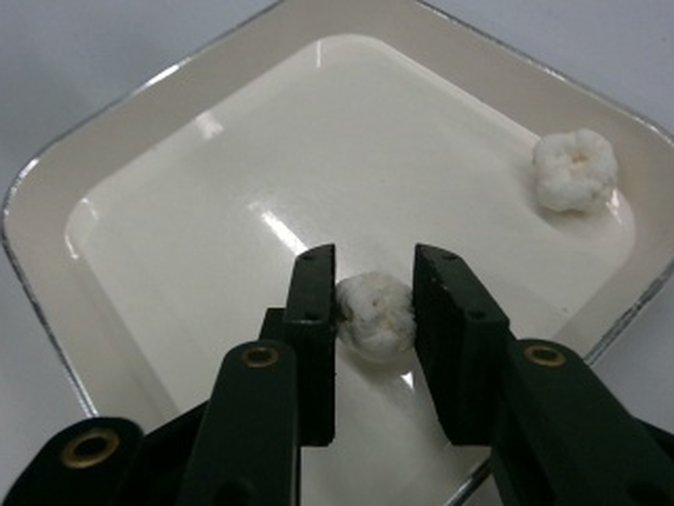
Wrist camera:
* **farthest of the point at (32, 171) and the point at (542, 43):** the point at (542, 43)
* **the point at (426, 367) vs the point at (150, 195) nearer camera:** the point at (426, 367)
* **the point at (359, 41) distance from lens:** 17.5 cm
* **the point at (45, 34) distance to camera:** 21.1 cm
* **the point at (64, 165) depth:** 14.6 cm
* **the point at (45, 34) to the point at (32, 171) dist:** 11.2 cm
